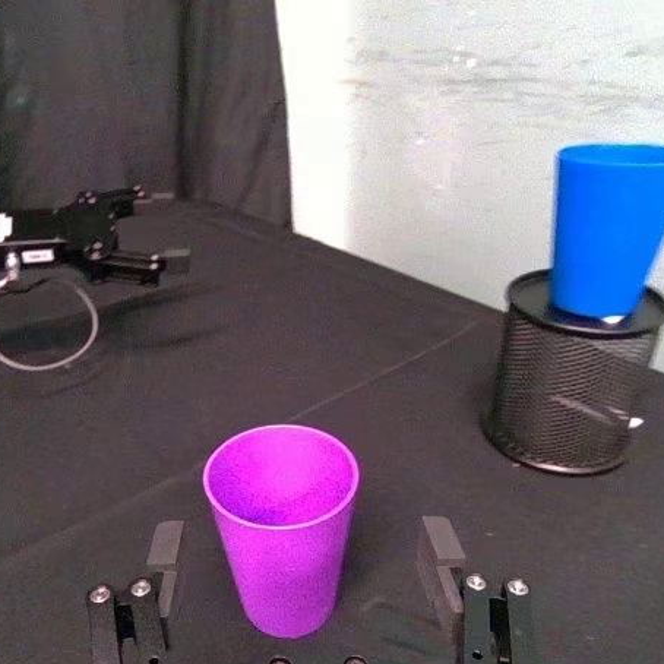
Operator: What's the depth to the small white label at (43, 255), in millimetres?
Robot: 426 millimetres
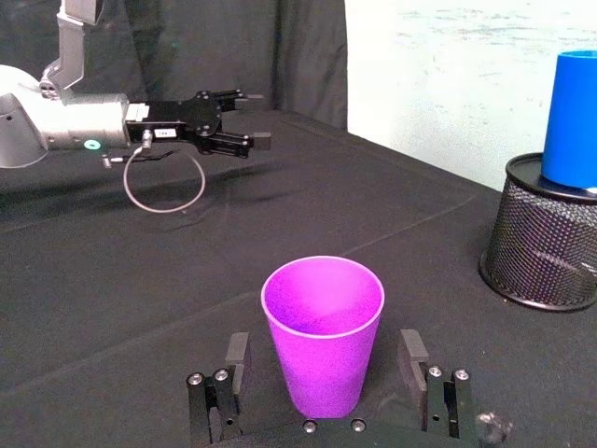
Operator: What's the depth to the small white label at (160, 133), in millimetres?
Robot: 388 millimetres
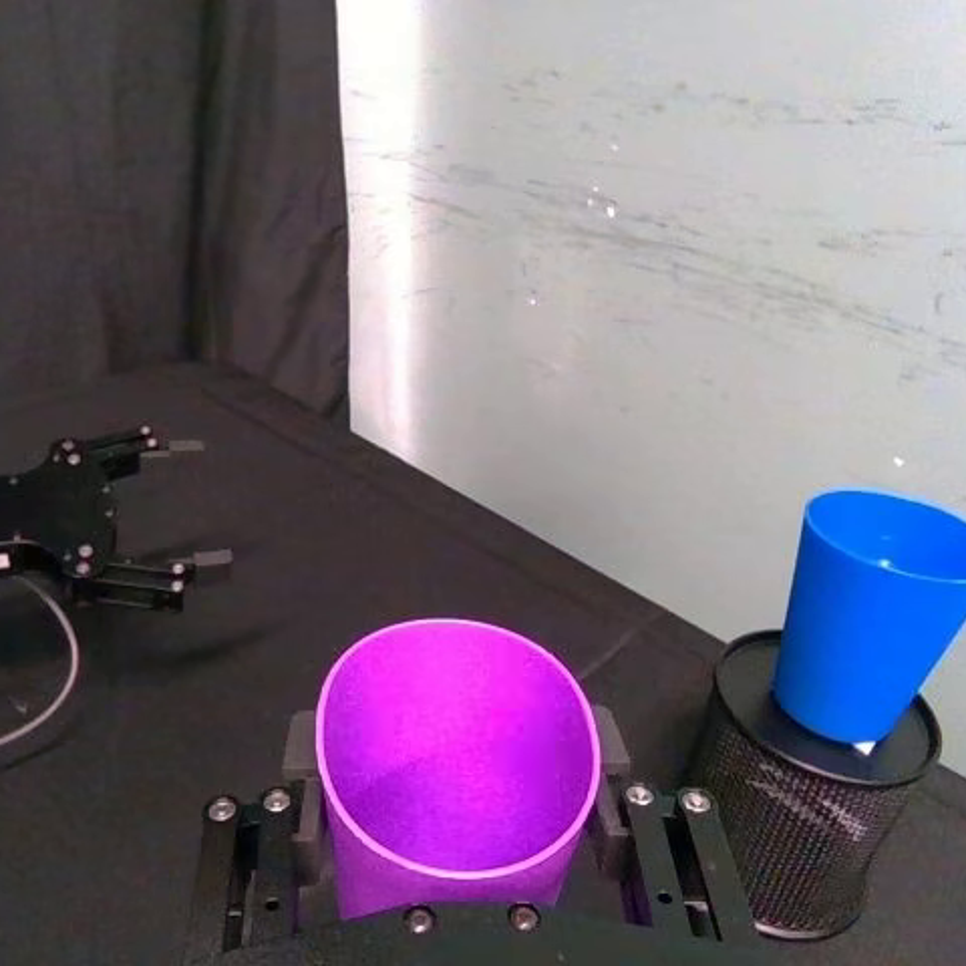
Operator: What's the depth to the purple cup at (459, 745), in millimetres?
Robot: 172 millimetres
